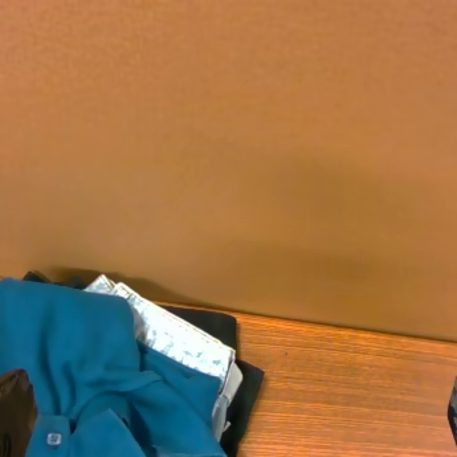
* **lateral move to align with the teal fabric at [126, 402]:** 3.9 inches to the left.
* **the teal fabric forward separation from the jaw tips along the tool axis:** 7.6 inches.
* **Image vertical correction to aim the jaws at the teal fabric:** Down.
